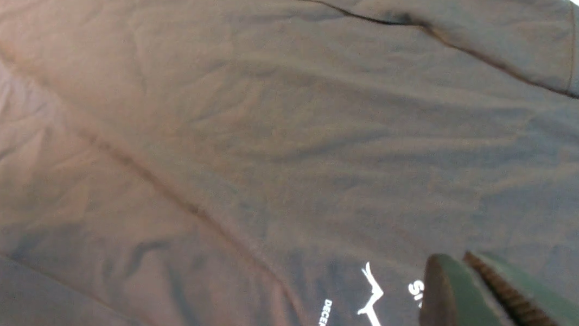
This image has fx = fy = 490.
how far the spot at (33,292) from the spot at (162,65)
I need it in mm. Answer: about 204 millimeters
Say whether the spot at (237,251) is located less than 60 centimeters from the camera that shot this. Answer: yes
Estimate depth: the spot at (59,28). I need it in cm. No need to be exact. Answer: about 46 centimeters
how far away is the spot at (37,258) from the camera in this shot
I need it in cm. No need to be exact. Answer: about 35 centimeters
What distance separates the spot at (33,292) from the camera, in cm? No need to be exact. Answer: about 34 centimeters
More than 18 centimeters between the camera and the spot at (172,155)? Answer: yes
